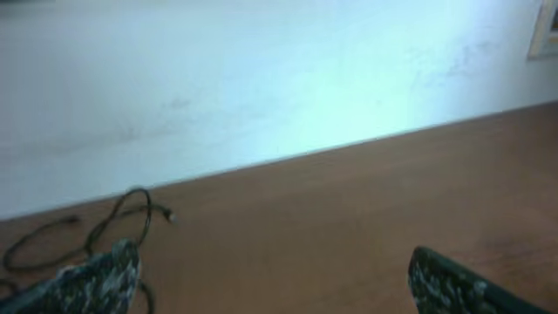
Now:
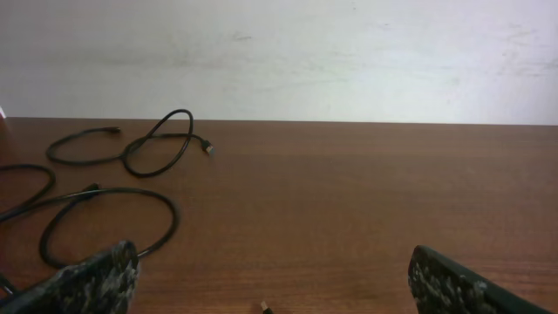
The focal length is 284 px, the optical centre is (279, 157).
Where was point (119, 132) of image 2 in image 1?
[77, 220]
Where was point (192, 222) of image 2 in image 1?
[168, 300]
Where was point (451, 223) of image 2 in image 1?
[396, 238]
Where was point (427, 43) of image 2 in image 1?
[347, 76]
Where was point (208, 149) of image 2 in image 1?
[171, 218]
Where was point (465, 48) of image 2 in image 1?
[379, 74]
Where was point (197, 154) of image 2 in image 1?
[161, 225]
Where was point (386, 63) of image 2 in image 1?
[317, 99]
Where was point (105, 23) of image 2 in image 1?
[45, 119]
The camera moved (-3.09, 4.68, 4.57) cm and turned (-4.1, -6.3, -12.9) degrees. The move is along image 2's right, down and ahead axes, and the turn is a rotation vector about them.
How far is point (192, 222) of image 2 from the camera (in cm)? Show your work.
Match in image 1: (168, 300)
Lens distortion: small
Without the rotation = (168, 300) rotated by (4.1, 6.3, 12.9) degrees = (180, 248)
Disparity in y = 248 - 222 = 26 px
Pixels from centre = 248 - 157 = 91 px
Depth = (focal length · move down - pixels from centre · move ahead) / disparity = (284 · 4.68 - 91 · 4.57) / 26 = (1329.12 - 415.87) / 26 = 913.25 / 26 = 35.1 cm
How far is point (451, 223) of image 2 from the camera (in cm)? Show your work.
Match in image 1: (396, 238)
Lens distortion: small
Without the rotation = (396, 238) rotated by (4.1, 6.3, 12.9) degrees = (411, 248)
Disparity in x = 411 - 451 = -40 px
Pixels from centre = 411 - 279 = 132 px
Depth = (focal length · move right - pixels from centre · move ahead) / disparity = (284 · (-3.09) - 132 · 4.57) / (-40) = (-877.56 - 603.24) / (-40) = -1480.8 / (-40) = 37.0 cm
